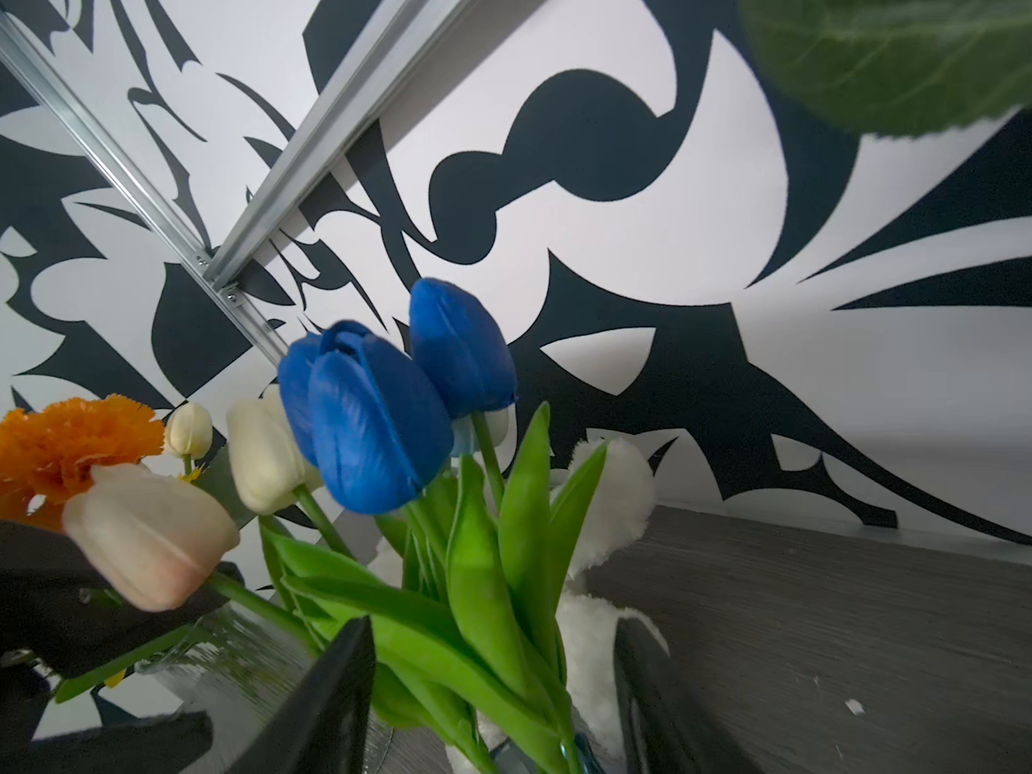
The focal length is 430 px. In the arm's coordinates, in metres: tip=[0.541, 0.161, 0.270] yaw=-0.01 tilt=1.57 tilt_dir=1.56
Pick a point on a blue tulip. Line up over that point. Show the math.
Blue tulip: pixel (377, 428)
Spot straight below the gripper: below the image
Error right in the image: about -0.011 m
Error up in the image: about 0.024 m
Image right, in the arm's axes = (cos(yaw), sin(yaw)) = (cos(-0.01), sin(-0.01)) = (1.000, -0.010)
Image up, in the arm's axes = (-sin(yaw), cos(yaw)) = (0.010, 1.000)
Move = error right * image right + error up * image up = -0.011 * (1.000, -0.010) + 0.024 * (0.010, 1.000) = (-0.011, 0.024) m
Goal = tip + move = (0.541, 0.161) + (-0.011, 0.024) = (0.530, 0.185) m
Length of the move = sqrt((-0.011)^2 + 0.024^2) = 0.026 m
Lined up to begin with (within 0.02 m)? 0.026 >= 0.02, so no
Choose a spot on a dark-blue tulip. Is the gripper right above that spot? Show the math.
Dark-blue tulip: pixel (458, 347)
Spot straight below the gripper: below the image
Error right in the image: about 0.005 m
Error up in the image: about 0.057 m
Image right, in the arm's axes = (cos(yaw), sin(yaw)) = (cos(-0.01), sin(-0.01)) = (1.000, -0.010)
Image up, in the arm's axes = (-sin(yaw), cos(yaw)) = (0.010, 1.000)
Move = error right * image right + error up * image up = 0.005 * (1.000, -0.010) + 0.057 * (0.010, 1.000) = (0.006, 0.057) m
Goal = tip + move = (0.541, 0.161) + (0.006, 0.057) = (0.547, 0.218) m
Length of the move = sqrt(0.006^2 + 0.057^2) = 0.057 m
Lined up (within 0.02 m)? 0.057 >= 0.02, so no
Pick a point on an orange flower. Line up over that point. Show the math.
Orange flower: pixel (28, 455)
Spot straight below the gripper: below the image
Error right in the image: about -0.206 m
Error up in the image: about 0.100 m
Image right, in the arm's axes = (cos(yaw), sin(yaw)) = (cos(-0.01), sin(-0.01)) = (1.000, -0.010)
Image up, in the arm's axes = (-sin(yaw), cos(yaw)) = (0.010, 1.000)
Move = error right * image right + error up * image up = -0.206 * (1.000, -0.010) + 0.100 * (0.010, 1.000) = (-0.205, 0.102) m
Goal = tip + move = (0.541, 0.161) + (-0.205, 0.102) = (0.336, 0.263) m
Length of the move = sqrt((-0.205)^2 + 0.102^2) = 0.229 m
Lined up to begin with (within 0.02 m)? 0.229 >= 0.02, so no
